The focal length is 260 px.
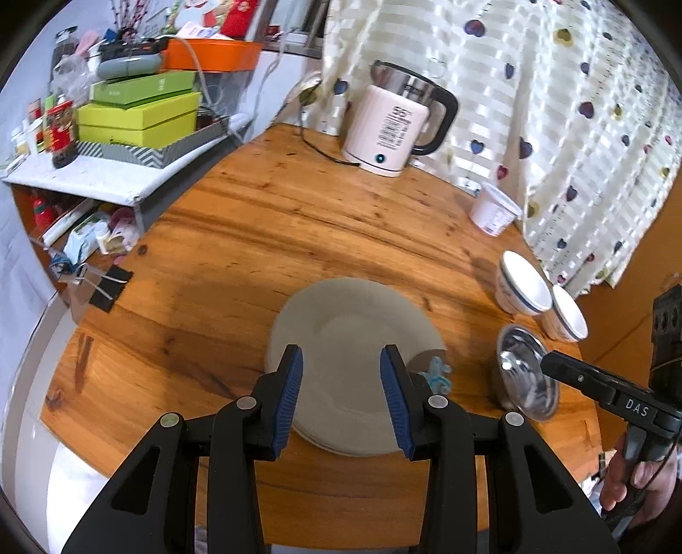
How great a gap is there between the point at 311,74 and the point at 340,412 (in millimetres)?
640

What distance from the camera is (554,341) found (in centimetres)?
35.2

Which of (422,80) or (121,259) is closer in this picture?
(422,80)

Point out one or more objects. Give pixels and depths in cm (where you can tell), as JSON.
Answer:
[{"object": "round wooden table", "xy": [264, 222], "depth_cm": 30.5}, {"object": "curtain", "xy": [554, 107]}, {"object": "pink electric kettle", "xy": [392, 124], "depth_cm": 43.4}, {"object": "white tub", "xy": [495, 209], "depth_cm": 47.1}]

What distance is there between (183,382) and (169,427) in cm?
12.4

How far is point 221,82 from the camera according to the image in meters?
0.426

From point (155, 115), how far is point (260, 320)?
38.2cm

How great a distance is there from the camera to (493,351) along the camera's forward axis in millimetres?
288

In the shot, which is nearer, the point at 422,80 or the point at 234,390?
the point at 234,390

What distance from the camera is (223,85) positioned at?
0.438 metres

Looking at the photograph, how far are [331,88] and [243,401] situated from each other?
2.298ft

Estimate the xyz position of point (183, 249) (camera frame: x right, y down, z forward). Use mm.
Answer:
(-165, -38, 241)

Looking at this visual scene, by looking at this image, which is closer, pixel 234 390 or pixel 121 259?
pixel 234 390

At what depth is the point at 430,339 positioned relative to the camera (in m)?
0.224

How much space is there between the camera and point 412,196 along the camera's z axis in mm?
497

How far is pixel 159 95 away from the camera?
274 millimetres

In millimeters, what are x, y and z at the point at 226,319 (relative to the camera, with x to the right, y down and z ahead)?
(-97, 29, 211)

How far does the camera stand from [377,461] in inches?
6.69
